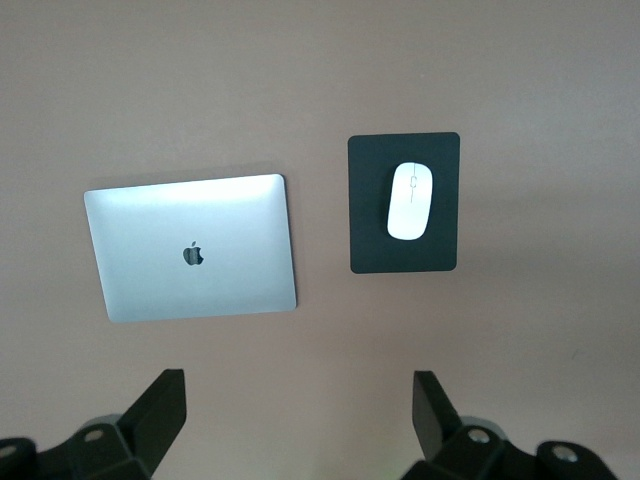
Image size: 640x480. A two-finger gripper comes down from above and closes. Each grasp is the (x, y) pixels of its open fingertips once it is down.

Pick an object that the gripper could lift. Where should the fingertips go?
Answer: [[381, 198], [433, 204]]

